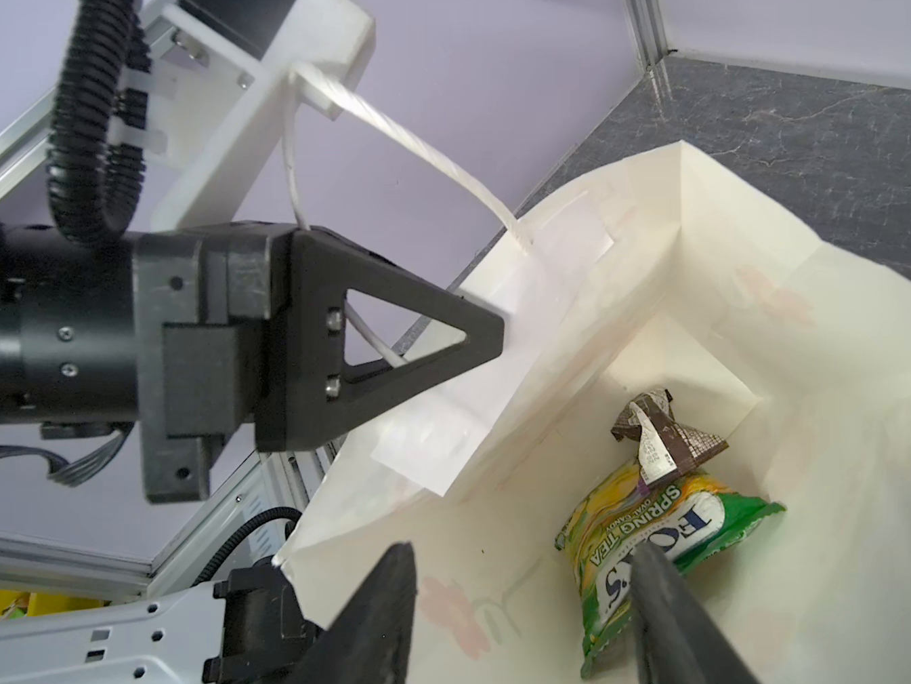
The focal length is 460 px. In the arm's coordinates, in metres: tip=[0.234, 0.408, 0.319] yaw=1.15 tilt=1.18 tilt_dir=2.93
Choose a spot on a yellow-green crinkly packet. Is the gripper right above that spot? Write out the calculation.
Yellow-green crinkly packet: pixel (624, 518)
Where the gripper would land: (722, 651)
Error right in the picture ≈ -0.033 m
Error up in the picture ≈ 0.063 m
Picture right, in the arm's axes = (cos(yaw), sin(yaw)) = (cos(1.15), sin(1.15)) = (0.408, 0.913)
Picture up, in the arm's axes = (-sin(yaw), cos(yaw)) = (-0.913, 0.408)
Move = error right × picture right + error up × picture up = -0.033 × (0.408, 0.913) + 0.063 × (-0.913, 0.408) = (-0.071, -0.004) m
Target = tip + move = (0.234, 0.408) + (-0.071, -0.004) = (0.163, 0.404) m
Length of the move = √((-0.071)² + (-0.004)²) = 0.071 m
Lined up (within 0.02 m)? 0.071 ≥ 0.02, so no
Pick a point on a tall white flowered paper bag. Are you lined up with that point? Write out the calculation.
Tall white flowered paper bag: pixel (884, 352)
Where the gripper would land: (722, 651)
Error right in the picture ≈ 0.102 m
Error up in the picture ≈ 0.069 m
Picture right, in the arm's axes = (cos(yaw), sin(yaw)) = (cos(1.15), sin(1.15)) = (0.408, 0.913)
Picture up, in the arm's axes = (-sin(yaw), cos(yaw)) = (-0.913, 0.408)
Move = error right × picture right + error up × picture up = 0.102 × (0.408, 0.913) + 0.069 × (-0.913, 0.408) = (-0.021, 0.121) m
Target = tip + move = (0.234, 0.408) + (-0.021, 0.121) = (0.213, 0.529) m
Length of the move = √((-0.021)² + 0.121²) = 0.123 m
Lined up (within 0.02 m)? 0.123 ≥ 0.02, so no
